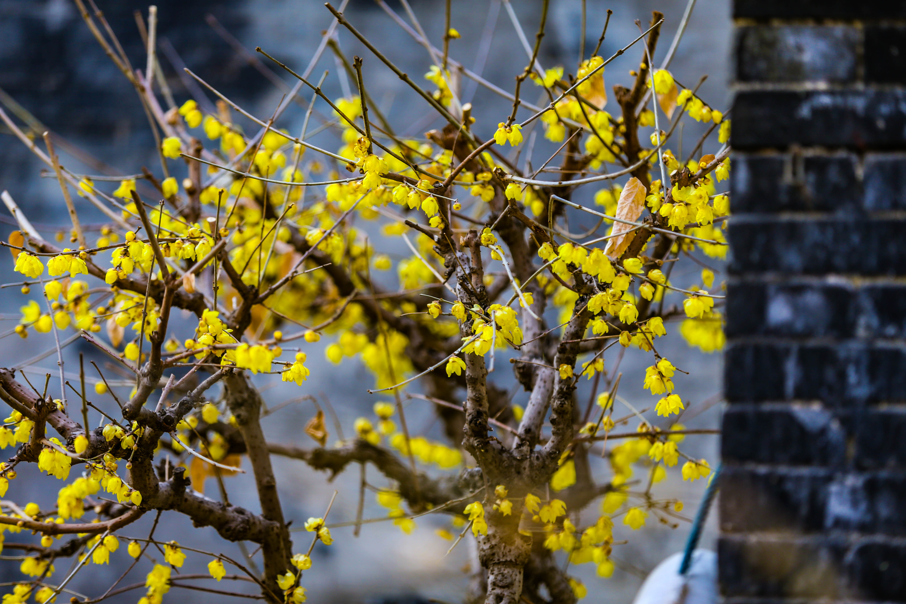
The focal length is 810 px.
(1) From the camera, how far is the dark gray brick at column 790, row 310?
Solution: 759 mm
